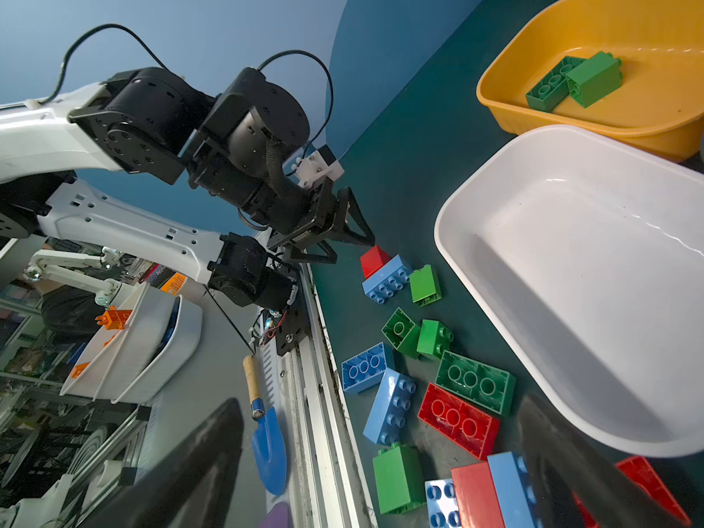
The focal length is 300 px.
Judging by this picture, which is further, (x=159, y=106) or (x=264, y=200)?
(x=264, y=200)

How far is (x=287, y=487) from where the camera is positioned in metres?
0.38

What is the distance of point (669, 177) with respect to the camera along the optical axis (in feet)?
0.62

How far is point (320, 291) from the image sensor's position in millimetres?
514

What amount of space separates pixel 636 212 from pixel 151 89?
42.5cm

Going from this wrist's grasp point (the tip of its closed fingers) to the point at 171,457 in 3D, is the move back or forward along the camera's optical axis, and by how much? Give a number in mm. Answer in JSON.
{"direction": "back", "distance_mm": 23}

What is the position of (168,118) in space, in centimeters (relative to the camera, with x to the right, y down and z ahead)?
(-15.3, -11.6, 25.5)

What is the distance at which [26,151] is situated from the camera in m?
0.33

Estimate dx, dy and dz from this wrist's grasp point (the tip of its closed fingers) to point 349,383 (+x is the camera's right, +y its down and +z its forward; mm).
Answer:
(-8, 88, 267)

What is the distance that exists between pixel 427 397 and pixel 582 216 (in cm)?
22.2

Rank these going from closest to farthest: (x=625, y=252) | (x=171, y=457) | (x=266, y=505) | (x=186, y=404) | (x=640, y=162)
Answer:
(x=171, y=457) < (x=640, y=162) < (x=625, y=252) < (x=266, y=505) < (x=186, y=404)

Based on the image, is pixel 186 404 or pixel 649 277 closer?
pixel 649 277

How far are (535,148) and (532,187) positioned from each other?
0.04 meters

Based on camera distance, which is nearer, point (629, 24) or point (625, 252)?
point (625, 252)

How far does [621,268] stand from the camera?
9.19 inches

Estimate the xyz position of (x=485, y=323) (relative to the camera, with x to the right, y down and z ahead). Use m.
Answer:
(0.138, 0.056, 0.298)

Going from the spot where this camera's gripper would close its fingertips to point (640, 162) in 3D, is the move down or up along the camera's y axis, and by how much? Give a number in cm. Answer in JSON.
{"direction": "up", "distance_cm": 11.5}

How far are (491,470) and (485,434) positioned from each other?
0.95 inches

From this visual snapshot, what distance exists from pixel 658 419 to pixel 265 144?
345 millimetres

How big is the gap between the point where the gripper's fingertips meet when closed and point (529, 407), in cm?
4.8

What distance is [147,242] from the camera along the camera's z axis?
16.49 inches

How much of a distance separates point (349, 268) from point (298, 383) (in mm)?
175

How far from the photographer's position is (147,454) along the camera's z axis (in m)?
0.67

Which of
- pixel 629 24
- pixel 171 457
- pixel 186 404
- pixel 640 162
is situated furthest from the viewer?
pixel 186 404

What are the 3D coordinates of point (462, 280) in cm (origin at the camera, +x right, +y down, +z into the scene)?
(10.0, 1.3, 26.0)

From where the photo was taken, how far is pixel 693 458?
0.17 m

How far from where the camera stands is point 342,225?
0.33 meters
